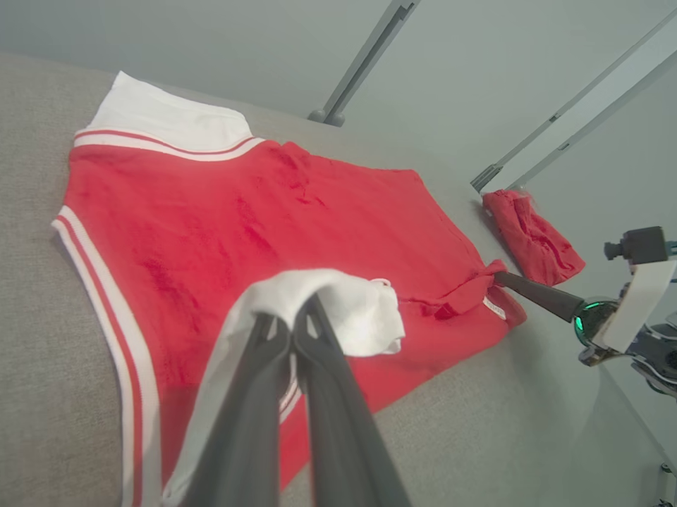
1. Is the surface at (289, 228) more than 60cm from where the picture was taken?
No.
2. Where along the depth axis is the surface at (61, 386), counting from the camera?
About 13.0cm.
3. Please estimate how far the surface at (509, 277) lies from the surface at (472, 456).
About 20.2cm.
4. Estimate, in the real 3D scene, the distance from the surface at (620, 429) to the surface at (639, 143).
About 91.7cm.
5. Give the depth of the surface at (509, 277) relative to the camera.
About 39.6cm.
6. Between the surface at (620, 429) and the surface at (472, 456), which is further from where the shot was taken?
The surface at (620, 429).
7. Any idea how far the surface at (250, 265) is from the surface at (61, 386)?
About 12.1cm.
